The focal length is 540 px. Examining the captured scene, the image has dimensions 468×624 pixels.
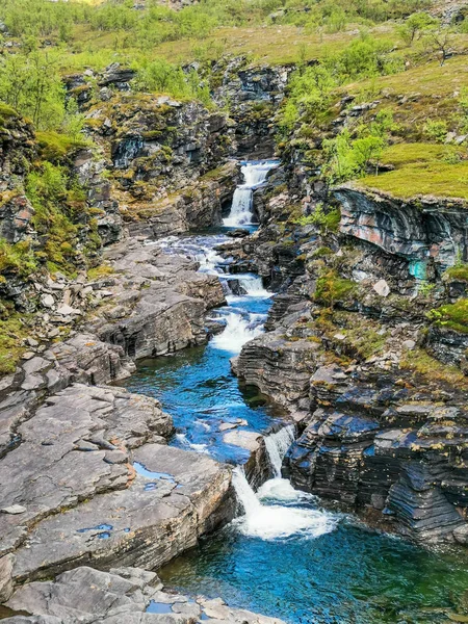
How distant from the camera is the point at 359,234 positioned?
134 ft

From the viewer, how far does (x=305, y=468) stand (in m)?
31.5

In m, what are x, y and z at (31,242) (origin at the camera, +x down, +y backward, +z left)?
(-5.99, -46.91, 17.53)

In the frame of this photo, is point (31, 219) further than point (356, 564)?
Yes

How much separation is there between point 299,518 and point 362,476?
417 cm

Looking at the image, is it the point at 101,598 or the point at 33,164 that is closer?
the point at 101,598

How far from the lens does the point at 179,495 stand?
27.0 metres

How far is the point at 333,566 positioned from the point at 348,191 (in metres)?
25.8

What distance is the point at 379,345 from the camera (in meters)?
35.6

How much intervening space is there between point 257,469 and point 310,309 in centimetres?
1644

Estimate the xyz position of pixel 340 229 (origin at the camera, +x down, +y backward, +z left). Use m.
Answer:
(-6.57, -43.03, -8.47)

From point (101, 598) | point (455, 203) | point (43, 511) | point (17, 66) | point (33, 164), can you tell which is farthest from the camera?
point (17, 66)

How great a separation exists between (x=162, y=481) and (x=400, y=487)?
12481 mm

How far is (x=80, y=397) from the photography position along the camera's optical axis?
117ft

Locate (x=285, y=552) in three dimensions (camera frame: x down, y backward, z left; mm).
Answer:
(11753, -26422, -2513)

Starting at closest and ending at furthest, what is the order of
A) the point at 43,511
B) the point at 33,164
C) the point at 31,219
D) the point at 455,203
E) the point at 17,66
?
the point at 43,511 < the point at 455,203 < the point at 31,219 < the point at 33,164 < the point at 17,66

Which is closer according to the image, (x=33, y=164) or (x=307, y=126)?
(x=33, y=164)

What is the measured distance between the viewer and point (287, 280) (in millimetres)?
57375

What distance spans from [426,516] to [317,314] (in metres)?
18.9

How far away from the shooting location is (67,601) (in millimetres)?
20250

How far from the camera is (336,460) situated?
99.6 feet

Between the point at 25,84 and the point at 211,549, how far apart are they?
61.9 meters

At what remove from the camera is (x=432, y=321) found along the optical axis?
1310 inches
